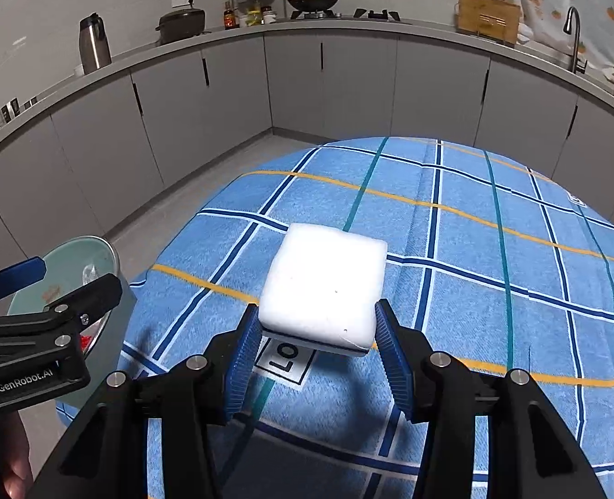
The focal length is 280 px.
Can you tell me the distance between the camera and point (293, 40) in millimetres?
1228

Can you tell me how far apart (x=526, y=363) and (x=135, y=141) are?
1411 millimetres

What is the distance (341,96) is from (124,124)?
3.575 ft

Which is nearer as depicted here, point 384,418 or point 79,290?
point 79,290

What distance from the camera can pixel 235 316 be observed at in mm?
189

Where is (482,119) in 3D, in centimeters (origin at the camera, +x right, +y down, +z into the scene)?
(77.5, -56.6, 97.4)

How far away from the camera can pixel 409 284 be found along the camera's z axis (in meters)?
0.207

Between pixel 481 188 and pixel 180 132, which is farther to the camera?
pixel 180 132

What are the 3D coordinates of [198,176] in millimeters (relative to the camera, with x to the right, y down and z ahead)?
(-618, -408, 1472)

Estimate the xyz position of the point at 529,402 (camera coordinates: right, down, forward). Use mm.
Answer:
(59, 42, 49)

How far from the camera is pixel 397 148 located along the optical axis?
0.347 metres

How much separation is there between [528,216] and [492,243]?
0.287 feet

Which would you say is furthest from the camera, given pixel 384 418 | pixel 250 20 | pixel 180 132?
pixel 250 20

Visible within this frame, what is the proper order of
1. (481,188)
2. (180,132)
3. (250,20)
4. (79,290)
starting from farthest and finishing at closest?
(250,20), (180,132), (481,188), (79,290)

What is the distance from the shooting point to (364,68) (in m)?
1.146

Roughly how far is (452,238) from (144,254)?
1222mm

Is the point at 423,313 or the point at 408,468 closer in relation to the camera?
the point at 408,468

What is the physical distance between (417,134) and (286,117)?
32.83 inches

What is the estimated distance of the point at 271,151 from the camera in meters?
1.648

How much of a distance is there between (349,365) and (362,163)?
23.5cm

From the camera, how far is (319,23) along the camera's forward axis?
1.071 meters

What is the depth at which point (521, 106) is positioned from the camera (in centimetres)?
81.1

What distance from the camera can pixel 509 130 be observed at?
91.6 cm
